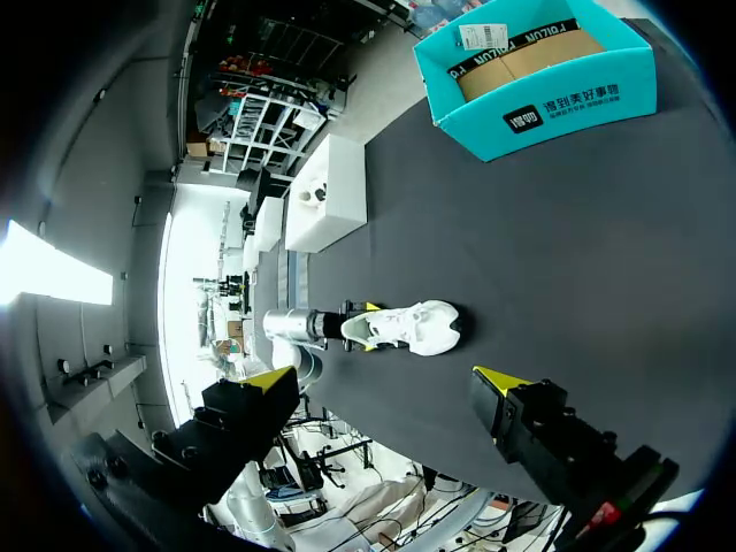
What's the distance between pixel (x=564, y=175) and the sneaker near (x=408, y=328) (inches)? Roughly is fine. 15in
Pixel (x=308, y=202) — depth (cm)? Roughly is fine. 90cm
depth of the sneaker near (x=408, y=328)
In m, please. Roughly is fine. 0.44m
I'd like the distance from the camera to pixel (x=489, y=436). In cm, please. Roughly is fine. 37cm
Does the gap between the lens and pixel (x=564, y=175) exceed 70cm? no
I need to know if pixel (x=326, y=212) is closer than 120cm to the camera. yes
